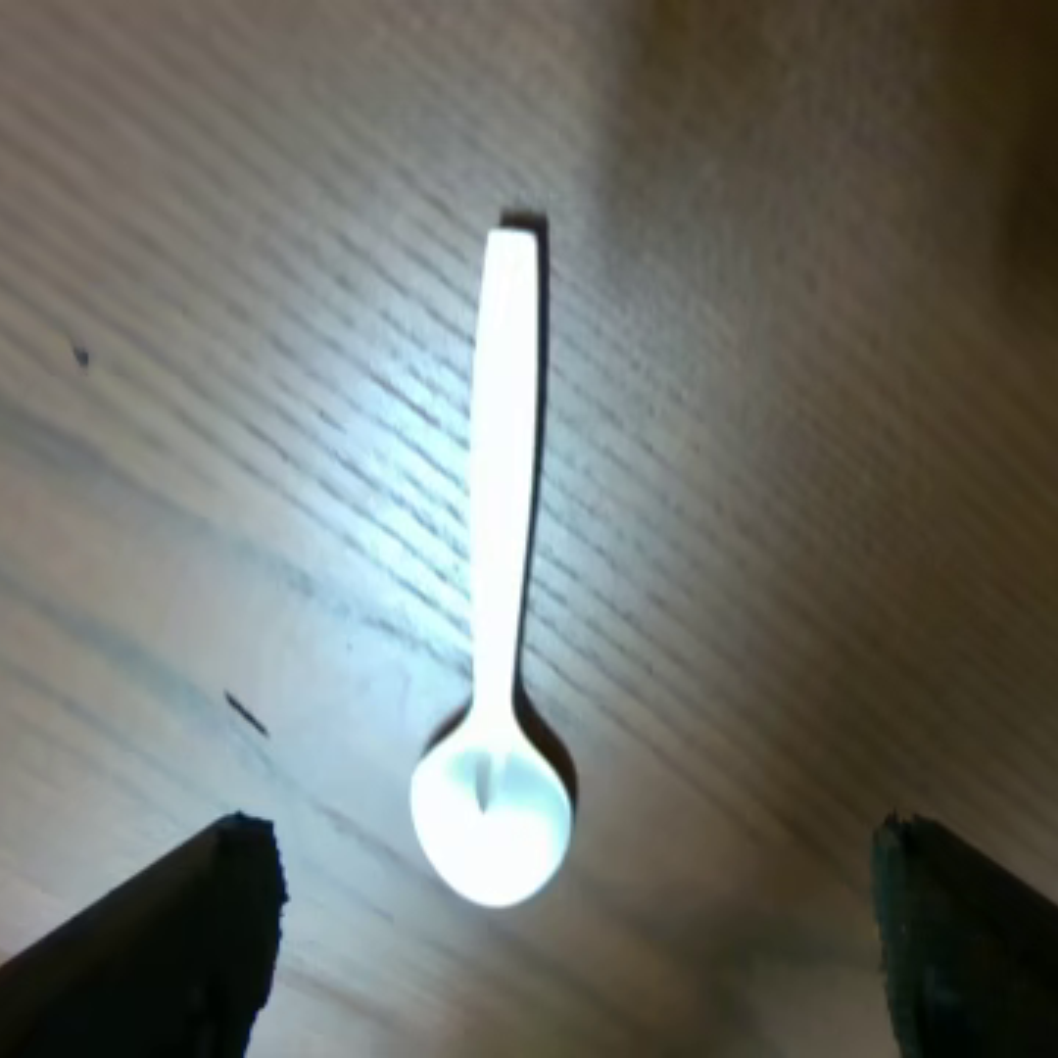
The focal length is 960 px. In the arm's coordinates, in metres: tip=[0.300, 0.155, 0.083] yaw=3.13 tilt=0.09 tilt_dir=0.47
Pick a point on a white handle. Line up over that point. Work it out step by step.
White handle: at (504, 439)
Where the gripper would land: (601, 469)
Offset right in the picture ≈ -0.018 m
Offset up in the picture ≈ 0.006 m
Picture right, in the arm's axes = (cos(yaw), sin(yaw)) = (cos(3.13), sin(3.13)) = (-1.000, 0.012)
Picture up, in the arm's axes = (-sin(yaw), cos(yaw)) = (-0.012, -1.000)
Move = offset right × picture right + offset up × picture up = -0.018 × (-1.000, 0.012) + 0.006 × (-0.012, -1.000) = (0.018, -0.006) m
New position = tip + move = (0.300, 0.155) + (0.018, -0.006) = (0.318, 0.149) m
Distance to move = √(0.018² + (-0.006)²) = 0.019 m
Lined up already (within 0.02 m)? 0.019 < 0.02, so yes
